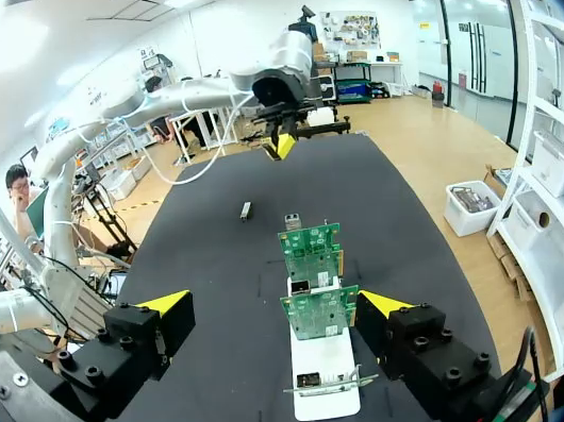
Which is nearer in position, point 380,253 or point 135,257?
point 380,253

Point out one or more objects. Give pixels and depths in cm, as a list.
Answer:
- cards (313, 276): 28.0 cm

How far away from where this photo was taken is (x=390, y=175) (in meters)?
0.51

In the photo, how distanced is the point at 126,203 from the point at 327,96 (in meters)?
3.01

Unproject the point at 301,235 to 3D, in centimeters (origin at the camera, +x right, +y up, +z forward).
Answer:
(2.0, -2.5, 23.2)

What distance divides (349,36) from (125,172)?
409.7 centimetres

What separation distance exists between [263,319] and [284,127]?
1.062 feet

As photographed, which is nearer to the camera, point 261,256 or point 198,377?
point 198,377

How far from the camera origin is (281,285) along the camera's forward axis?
35.1 cm

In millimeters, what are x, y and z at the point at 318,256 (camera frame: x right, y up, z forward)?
(42, -53, 255)

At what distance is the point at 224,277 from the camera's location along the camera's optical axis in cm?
38.3

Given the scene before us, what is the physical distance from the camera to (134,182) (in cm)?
271.3

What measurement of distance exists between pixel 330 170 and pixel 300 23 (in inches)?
80.16

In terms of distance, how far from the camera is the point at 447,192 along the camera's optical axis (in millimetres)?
1153

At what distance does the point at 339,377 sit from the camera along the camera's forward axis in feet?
0.70

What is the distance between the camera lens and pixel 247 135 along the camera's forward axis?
2.83 metres

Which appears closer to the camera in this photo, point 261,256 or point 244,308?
point 244,308

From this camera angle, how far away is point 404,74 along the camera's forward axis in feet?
10.00
